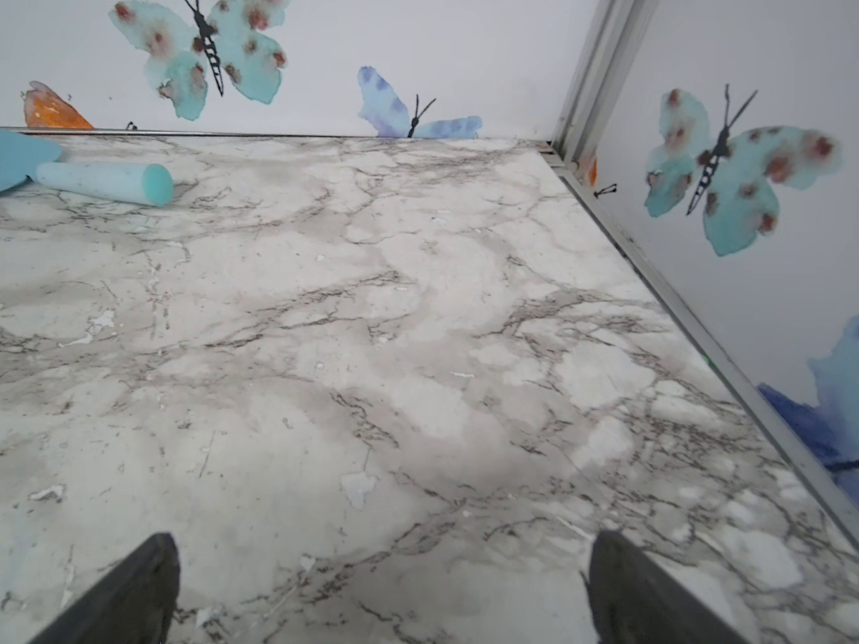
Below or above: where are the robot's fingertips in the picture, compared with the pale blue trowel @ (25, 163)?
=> below
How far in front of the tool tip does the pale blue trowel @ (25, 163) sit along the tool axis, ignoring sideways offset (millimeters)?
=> 261 millimeters
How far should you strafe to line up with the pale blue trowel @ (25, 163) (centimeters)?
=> 25.9 centimeters left
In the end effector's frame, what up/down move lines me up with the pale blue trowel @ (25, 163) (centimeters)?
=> 4.2 centimeters up
